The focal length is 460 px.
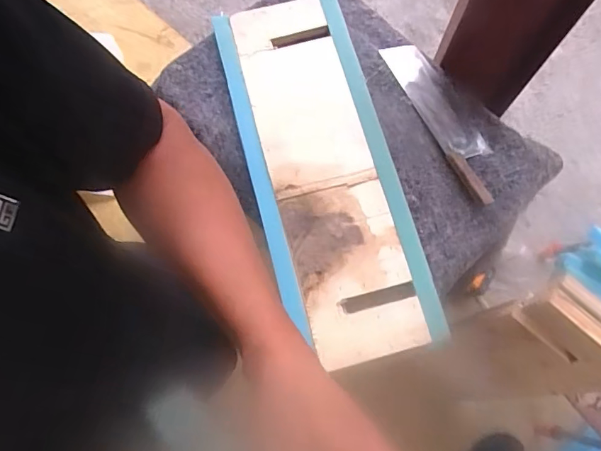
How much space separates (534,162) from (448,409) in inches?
29.85

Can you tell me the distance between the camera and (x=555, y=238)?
1.495 meters

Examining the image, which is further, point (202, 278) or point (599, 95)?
point (599, 95)

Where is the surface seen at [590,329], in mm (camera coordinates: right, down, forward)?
(457, 164, 723)

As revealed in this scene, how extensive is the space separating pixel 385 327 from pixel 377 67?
1.775 ft

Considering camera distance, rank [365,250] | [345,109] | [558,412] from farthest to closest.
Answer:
[558,412] → [345,109] → [365,250]

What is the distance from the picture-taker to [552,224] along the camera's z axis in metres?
1.508

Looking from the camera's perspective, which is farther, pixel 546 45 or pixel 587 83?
pixel 587 83

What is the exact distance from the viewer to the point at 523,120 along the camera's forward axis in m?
1.626

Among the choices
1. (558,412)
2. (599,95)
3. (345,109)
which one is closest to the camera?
(345,109)

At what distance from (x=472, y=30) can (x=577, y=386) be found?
0.712 m

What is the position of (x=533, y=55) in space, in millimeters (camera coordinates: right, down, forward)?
(461, -337, 885)

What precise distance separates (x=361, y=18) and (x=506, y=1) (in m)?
0.323

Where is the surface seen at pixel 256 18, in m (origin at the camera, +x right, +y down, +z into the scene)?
(-0.096, -0.454, 0.991)

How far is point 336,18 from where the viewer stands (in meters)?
0.987

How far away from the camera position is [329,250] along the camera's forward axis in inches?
32.61

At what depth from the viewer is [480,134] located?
930mm

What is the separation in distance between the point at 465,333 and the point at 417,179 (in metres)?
0.351

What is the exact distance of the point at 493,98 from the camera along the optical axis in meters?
0.990

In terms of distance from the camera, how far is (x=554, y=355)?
833mm

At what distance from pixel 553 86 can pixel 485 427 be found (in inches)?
47.77

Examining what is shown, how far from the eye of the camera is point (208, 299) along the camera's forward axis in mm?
331

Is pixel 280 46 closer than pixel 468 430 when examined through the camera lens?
Yes
